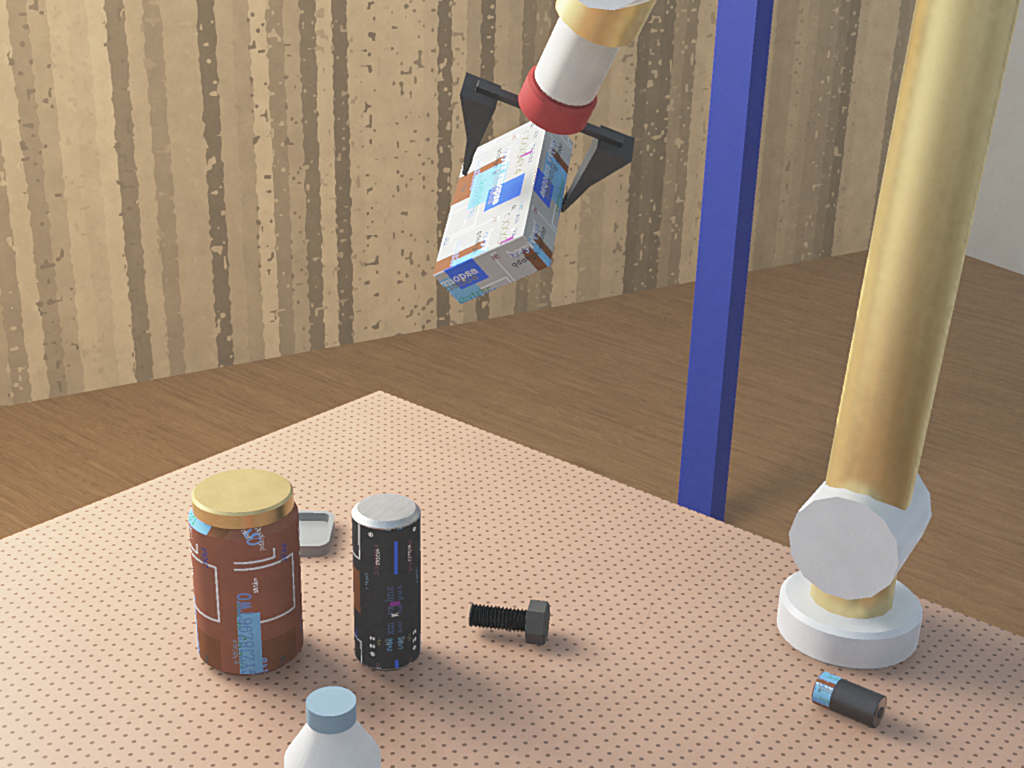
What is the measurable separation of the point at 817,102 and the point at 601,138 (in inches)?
144.57

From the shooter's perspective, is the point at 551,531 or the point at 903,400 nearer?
the point at 903,400

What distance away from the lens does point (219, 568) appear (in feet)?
3.393

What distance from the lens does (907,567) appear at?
9.395 ft

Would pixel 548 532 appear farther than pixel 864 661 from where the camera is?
Yes

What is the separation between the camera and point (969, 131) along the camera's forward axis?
37.42 inches

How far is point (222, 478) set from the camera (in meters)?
1.070

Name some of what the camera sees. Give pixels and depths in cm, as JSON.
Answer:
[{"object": "bolt", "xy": [515, 619], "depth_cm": 112.5}, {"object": "battery", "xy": [849, 699], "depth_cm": 103.3}]

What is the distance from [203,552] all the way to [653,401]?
8.764ft

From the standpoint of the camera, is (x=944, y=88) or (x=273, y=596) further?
(x=273, y=596)

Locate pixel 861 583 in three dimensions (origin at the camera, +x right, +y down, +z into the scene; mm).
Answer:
(274, 156, 1079)

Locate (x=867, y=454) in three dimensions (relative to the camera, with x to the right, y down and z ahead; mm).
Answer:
(272, 54, 1056)

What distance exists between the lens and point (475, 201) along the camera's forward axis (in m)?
1.195

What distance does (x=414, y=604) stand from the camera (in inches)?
42.23

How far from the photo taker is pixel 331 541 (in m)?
1.273

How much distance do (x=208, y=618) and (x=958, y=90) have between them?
66.9 cm

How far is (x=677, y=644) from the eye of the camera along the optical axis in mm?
1132

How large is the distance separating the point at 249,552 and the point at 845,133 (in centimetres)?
403.7
